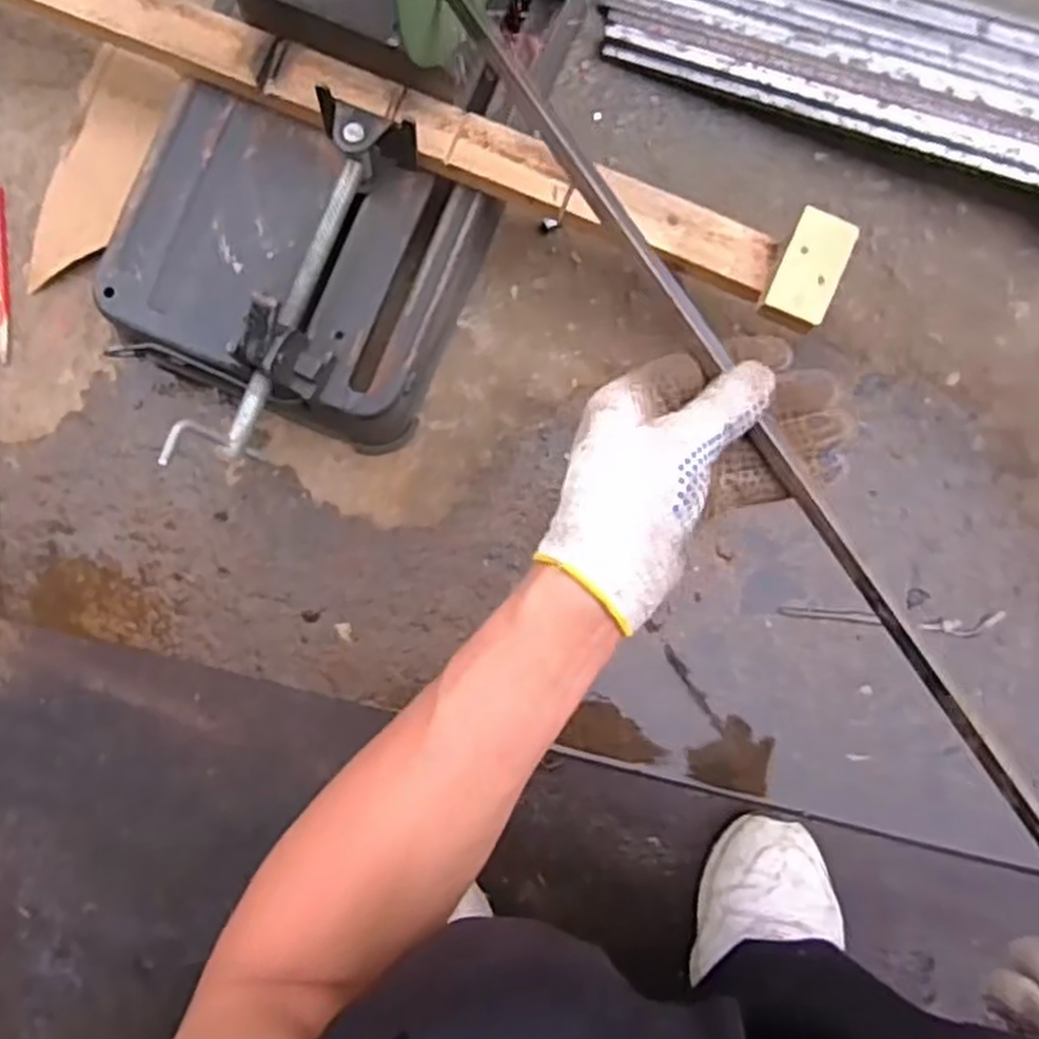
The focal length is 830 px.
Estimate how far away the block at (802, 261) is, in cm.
59.5
